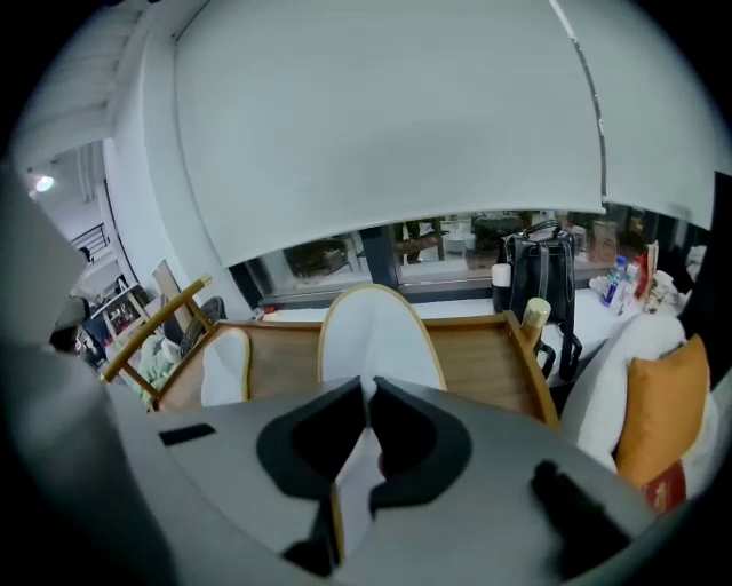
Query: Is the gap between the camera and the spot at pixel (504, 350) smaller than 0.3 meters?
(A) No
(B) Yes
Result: B
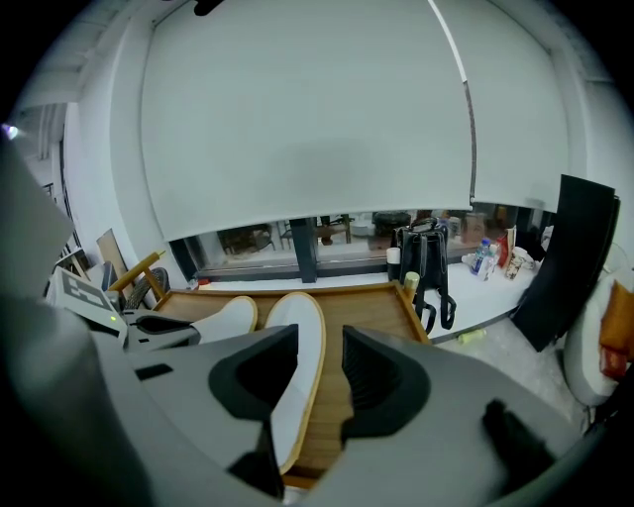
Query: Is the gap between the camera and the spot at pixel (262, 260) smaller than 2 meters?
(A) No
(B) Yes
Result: B
